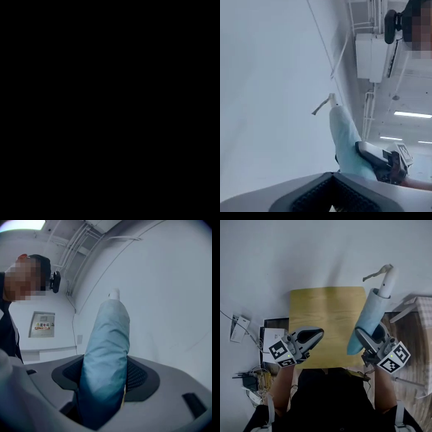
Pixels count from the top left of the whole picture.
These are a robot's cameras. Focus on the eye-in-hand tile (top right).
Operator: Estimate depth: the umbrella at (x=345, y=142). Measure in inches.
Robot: Approx. 8.4 in.
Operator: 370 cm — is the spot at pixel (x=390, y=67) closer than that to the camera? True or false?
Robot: True.
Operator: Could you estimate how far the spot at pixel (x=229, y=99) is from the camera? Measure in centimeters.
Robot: Approx. 35.4 cm.
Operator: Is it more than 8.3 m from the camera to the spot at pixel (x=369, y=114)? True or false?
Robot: False.
